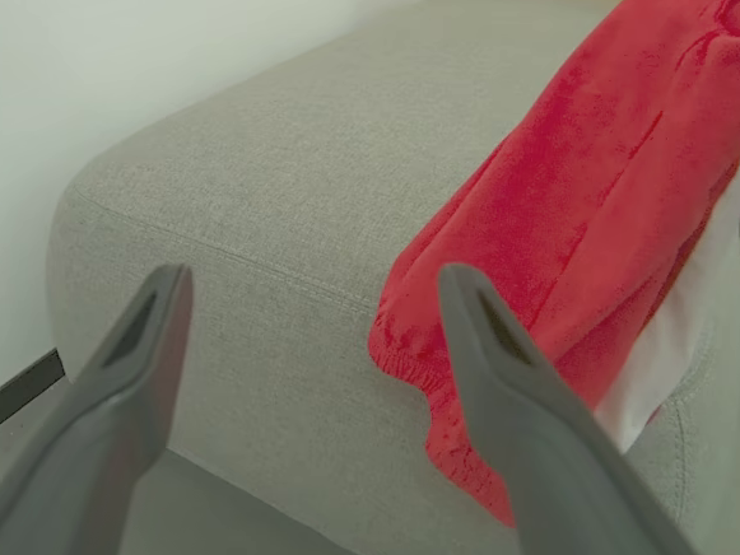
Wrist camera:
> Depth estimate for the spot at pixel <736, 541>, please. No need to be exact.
65 centimeters
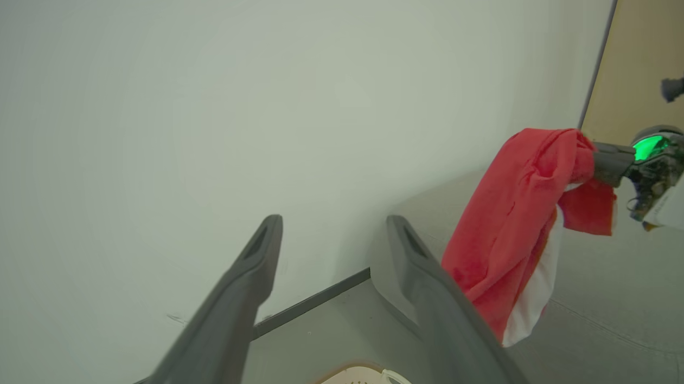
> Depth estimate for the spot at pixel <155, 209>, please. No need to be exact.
45 centimeters
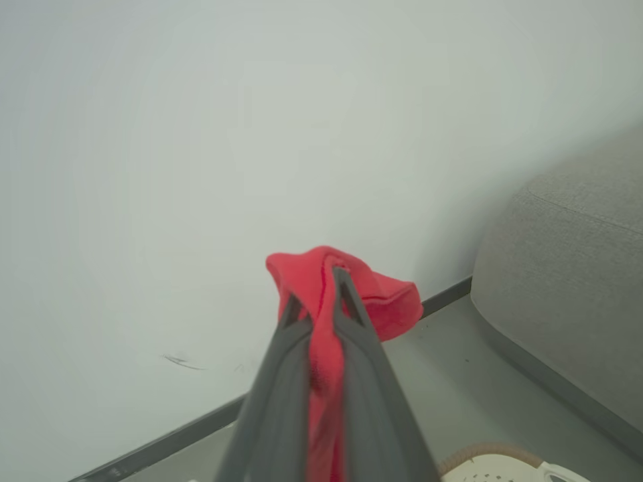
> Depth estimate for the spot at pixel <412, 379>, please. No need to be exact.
55 centimeters
